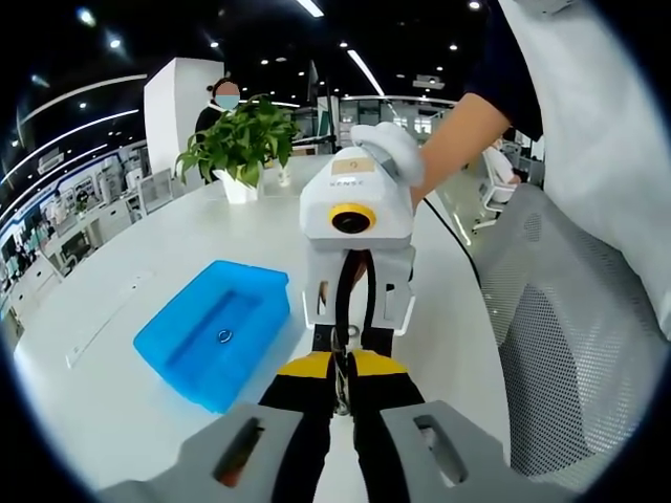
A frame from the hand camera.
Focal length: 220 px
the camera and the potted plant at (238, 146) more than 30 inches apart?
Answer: nope
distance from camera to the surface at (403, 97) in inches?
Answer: 182.4 inches
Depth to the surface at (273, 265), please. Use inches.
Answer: 13.8 inches
